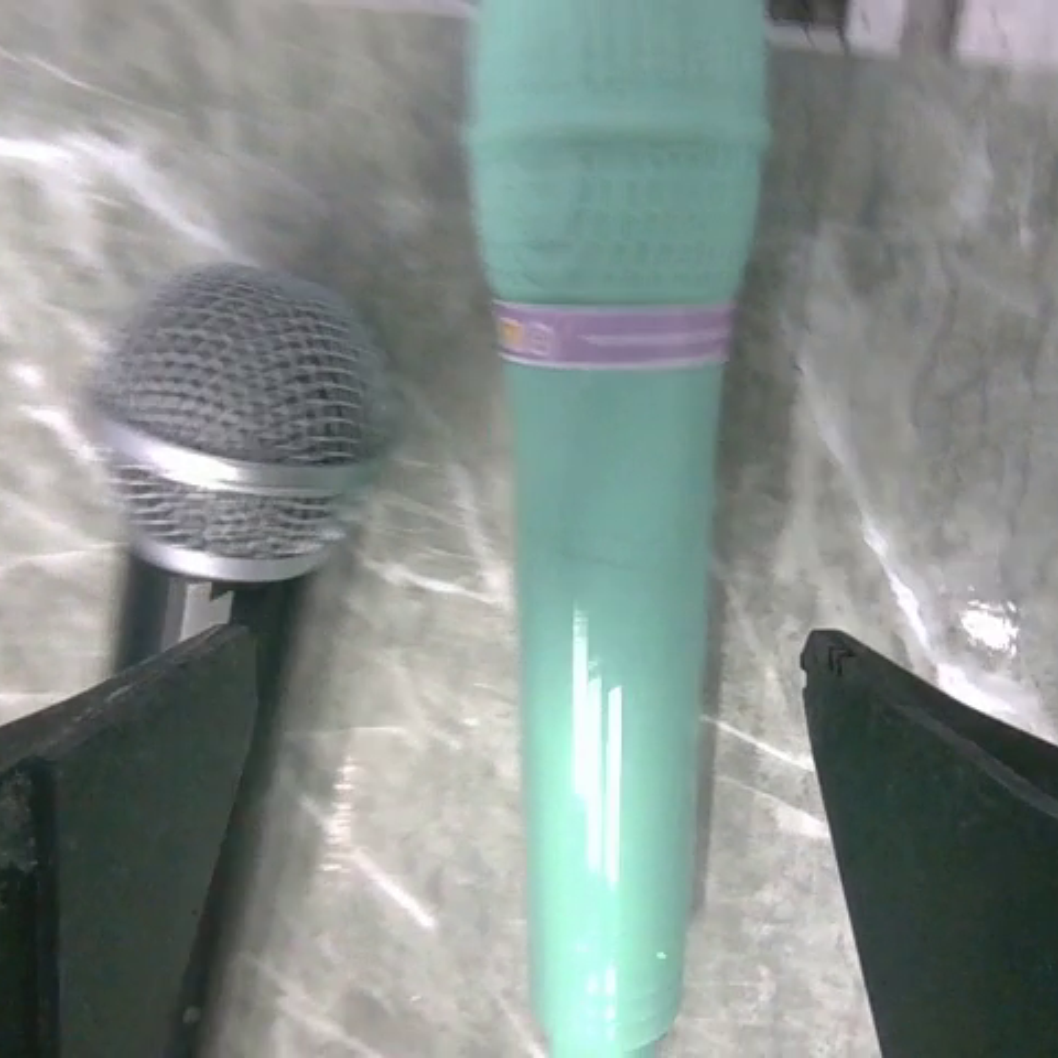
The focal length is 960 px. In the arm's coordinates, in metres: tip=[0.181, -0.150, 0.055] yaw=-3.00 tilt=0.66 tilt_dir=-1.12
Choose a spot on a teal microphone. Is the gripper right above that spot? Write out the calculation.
Teal microphone: at (613, 552)
Spot straight below the gripper: (548, 614)
Offset right in the image: about 0.012 m
Offset up in the image: about 0.012 m
Image right, in the arm's axes = (cos(yaw), sin(yaw)) = (cos(-3.00), sin(-3.00)) = (-0.990, -0.141)
Image up, in the arm's axes = (-sin(yaw), cos(yaw)) = (0.141, -0.990)
Move = offset right * image right + offset up * image up = 0.012 * (-0.990, -0.141) + 0.012 * (0.141, -0.990) = (-0.010, -0.014) m
Target = tip + move = (0.181, -0.150) + (-0.010, -0.014) = (0.171, -0.164) m
Distance to move = sqrt((-0.010)^2 + (-0.014)^2) = 0.017 m
Lined up (within 0.02 m)? 0.017 < 0.02, so yes
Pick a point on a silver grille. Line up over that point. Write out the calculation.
Silver grille: at (239, 419)
Spot straight below the gripper: (548, 614)
Offset right in the image: about -0.041 m
Offset up in the image: about 0.035 m
Image right, in the arm's axes = (cos(yaw), sin(yaw)) = (cos(-3.00), sin(-3.00)) = (-0.990, -0.141)
Image up, in the arm's axes = (-sin(yaw), cos(yaw)) = (0.141, -0.990)
Move = offset right * image right + offset up * image up = -0.041 * (-0.990, -0.141) + 0.035 * (0.141, -0.990) = (0.046, -0.029) m
Target = tip + move = (0.181, -0.150) + (0.046, -0.029) = (0.227, -0.179) m
Distance to move = sqrt(0.046^2 + (-0.029)^2) = 0.054 m
Lined up to begin with (within 0.02 m)? 0.054 >= 0.02, so no
